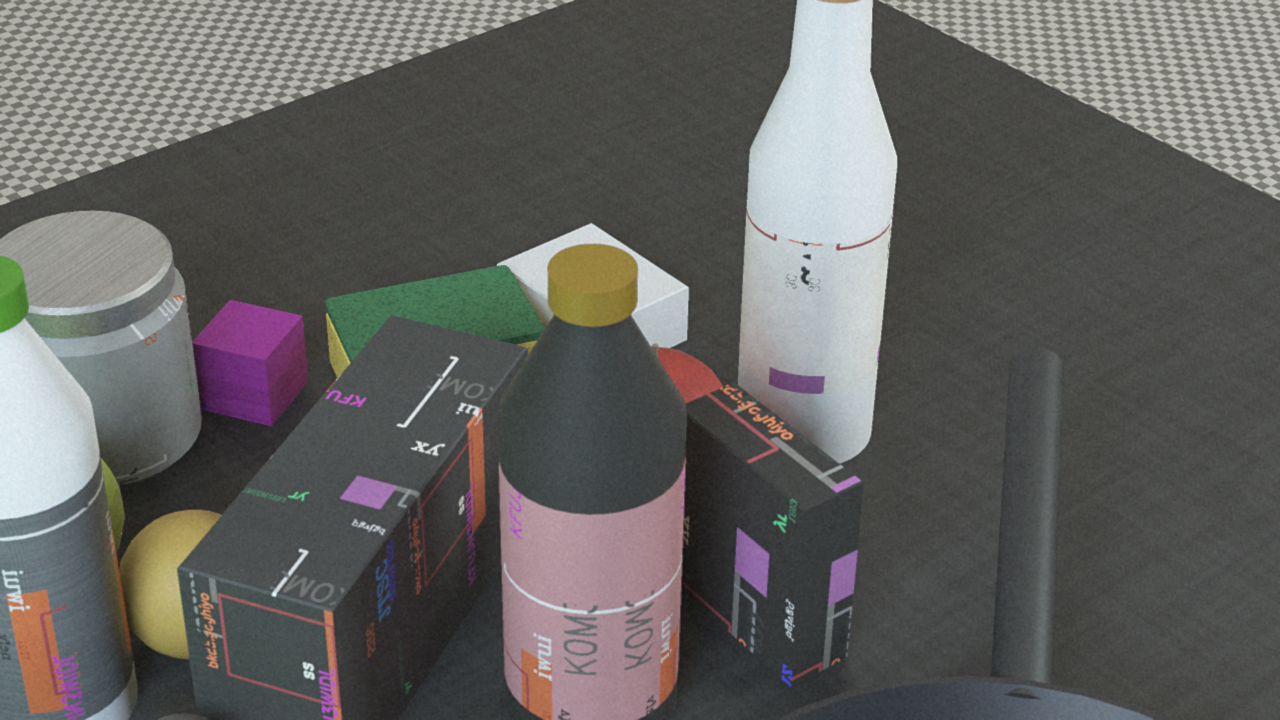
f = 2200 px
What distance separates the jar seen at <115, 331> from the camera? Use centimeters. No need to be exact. about 89 cm
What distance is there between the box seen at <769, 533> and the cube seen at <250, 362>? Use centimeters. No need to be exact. about 26 cm
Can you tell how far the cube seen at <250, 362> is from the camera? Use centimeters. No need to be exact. about 95 cm
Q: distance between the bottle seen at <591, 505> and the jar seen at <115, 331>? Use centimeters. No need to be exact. about 25 cm
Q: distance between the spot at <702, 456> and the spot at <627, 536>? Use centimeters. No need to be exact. about 9 cm
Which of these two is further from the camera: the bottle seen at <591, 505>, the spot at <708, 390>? the spot at <708, 390>
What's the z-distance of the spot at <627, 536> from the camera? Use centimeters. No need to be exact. about 75 cm
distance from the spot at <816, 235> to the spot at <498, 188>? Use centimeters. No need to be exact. about 29 cm
